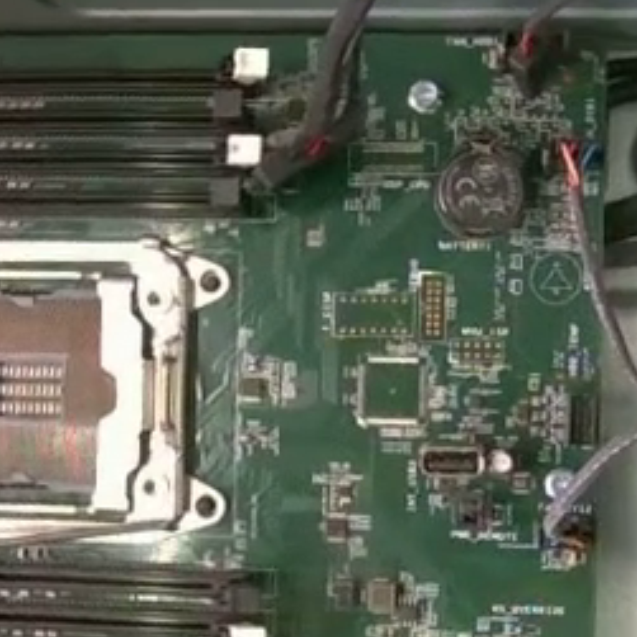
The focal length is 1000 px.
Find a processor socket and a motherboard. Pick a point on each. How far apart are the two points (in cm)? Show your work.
Processor socket: pixel (26, 366), depth: about 25.3 cm
Motherboard: pixel (49, 473), depth: about 25.2 cm
Difference in the image plane: about 2.8 cm
Depth difference = 25.3 - 25.2 = 0.1 cm
Total distance = sqrt(difference in the image plane^2 + depth difference^2) = sqrt(2.8^2 + 0.1^2) = 2.8 cm
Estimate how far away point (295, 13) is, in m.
0.244
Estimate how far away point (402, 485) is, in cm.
24.8
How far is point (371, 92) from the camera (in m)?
0.249
